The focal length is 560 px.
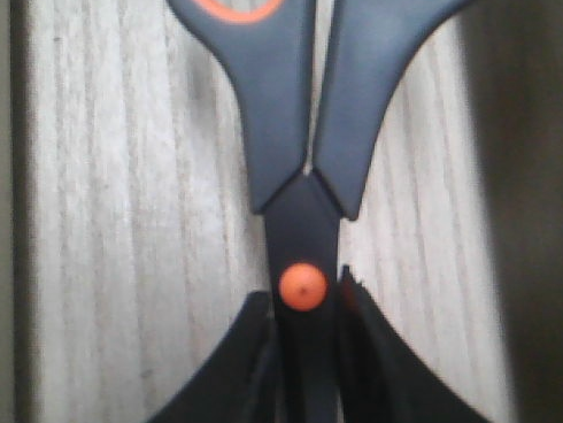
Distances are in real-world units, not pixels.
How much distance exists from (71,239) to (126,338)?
0.030 metres

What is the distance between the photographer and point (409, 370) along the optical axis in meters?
0.083

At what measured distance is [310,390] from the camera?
11.2cm

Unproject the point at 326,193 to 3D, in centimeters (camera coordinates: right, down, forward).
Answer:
(0.8, -0.3, 10.3)

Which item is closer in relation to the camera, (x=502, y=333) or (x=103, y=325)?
(x=103, y=325)

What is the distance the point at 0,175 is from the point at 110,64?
4.5 cm

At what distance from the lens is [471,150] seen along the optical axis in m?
0.200

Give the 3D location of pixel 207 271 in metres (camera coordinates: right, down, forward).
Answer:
(-0.021, 0.017, 0.165)

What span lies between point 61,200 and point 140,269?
0.028 metres

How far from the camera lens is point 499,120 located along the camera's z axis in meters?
0.182

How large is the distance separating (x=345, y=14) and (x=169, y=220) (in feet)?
0.285

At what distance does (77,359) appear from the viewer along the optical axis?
15.1cm

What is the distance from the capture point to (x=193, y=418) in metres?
0.073

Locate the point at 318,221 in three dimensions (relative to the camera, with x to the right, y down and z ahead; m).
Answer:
(0.007, 0.002, 0.105)

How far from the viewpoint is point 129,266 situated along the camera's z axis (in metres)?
0.158

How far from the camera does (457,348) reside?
187mm

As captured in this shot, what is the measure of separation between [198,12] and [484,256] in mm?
139

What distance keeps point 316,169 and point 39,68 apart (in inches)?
3.79

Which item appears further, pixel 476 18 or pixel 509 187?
pixel 476 18

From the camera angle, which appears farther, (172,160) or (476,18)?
(476,18)

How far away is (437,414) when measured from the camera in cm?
7.2

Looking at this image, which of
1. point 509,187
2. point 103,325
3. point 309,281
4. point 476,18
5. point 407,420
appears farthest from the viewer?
point 476,18

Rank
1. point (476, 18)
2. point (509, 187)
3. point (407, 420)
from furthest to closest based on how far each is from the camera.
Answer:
point (476, 18)
point (509, 187)
point (407, 420)
